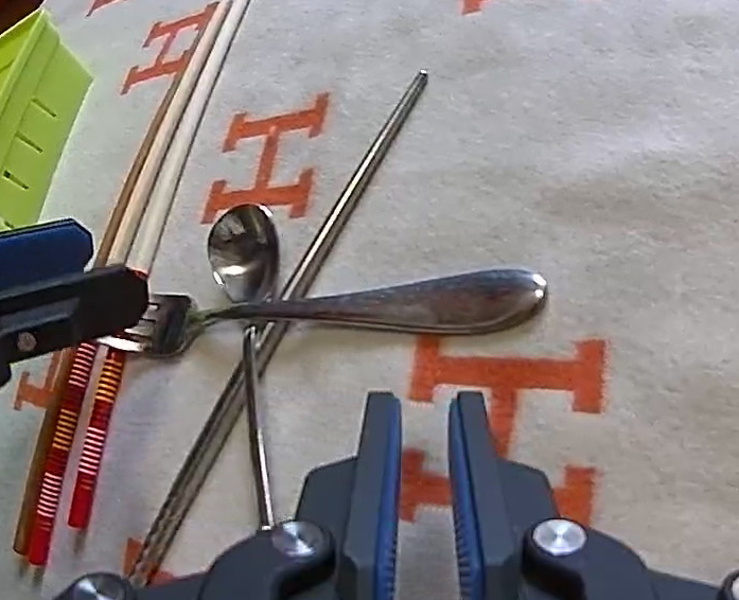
Tell me whether the spot at pixel [672, 27] is closer to the camera than the spot at pixel [623, 518]. No.
Which of the spot at pixel [472, 396] and the spot at pixel [548, 118] is at the greater distance from the camera? The spot at pixel [548, 118].
How far from the camera would you say the spot at pixel [0, 519] is (centimeters)? 21.6 centimetres.
I want to know how far the spot at pixel [250, 405] is from the camera. I need it in centimeters. 17.0 centimetres.
distance camera the spot at pixel [422, 99]
I need it in centimeters. 18.4 centimetres.
Distance between the spot at pixel [250, 405] and the spot at pixel [548, 118] please
I need it in centimeters. 11.0 centimetres.
Distance, the spot at pixel [672, 27] to the spot at pixel [0, 519] (centimeters)? 28.7 centimetres.
